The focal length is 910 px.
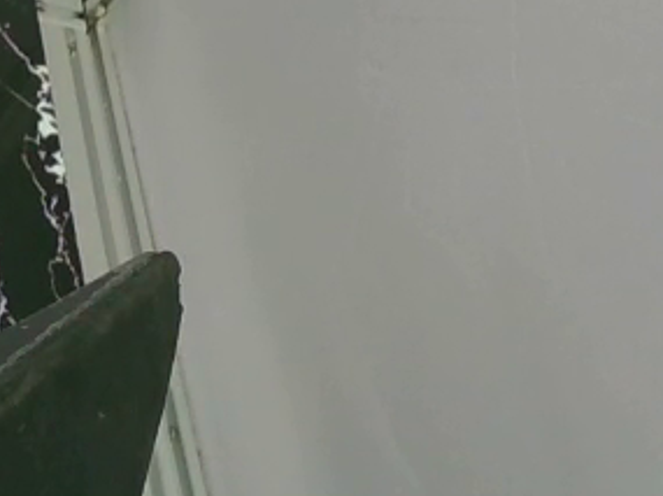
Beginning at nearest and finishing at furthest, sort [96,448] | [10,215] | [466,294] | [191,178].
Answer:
[96,448]
[466,294]
[10,215]
[191,178]

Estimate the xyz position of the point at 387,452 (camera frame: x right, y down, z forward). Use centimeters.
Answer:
(3.2, 11.4, 52.4)

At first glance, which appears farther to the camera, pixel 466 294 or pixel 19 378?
pixel 466 294

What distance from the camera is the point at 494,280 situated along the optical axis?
1.544ft

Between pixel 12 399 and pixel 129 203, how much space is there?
61.0cm

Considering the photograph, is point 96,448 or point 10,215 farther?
point 10,215

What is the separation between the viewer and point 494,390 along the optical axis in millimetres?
469

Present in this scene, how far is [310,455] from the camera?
0.571 metres

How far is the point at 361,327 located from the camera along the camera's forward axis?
1.778 feet

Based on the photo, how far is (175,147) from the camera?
0.692 meters

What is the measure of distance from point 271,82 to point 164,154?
0.130 meters

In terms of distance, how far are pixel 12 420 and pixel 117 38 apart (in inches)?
27.66

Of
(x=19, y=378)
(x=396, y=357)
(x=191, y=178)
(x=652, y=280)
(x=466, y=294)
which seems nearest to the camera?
(x=19, y=378)

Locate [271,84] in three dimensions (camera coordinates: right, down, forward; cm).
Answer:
(-4.0, -11.0, 61.2)

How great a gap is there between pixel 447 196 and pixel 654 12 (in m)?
0.150

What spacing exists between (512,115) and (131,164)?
0.349m

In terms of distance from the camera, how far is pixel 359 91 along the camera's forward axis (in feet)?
1.800

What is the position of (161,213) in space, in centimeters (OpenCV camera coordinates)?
(-12.5, -2.7, 70.0)

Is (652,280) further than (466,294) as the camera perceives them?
No

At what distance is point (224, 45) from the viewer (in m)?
0.653

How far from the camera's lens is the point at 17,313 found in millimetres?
573

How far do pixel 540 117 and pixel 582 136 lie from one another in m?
0.028

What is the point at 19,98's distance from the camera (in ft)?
2.124
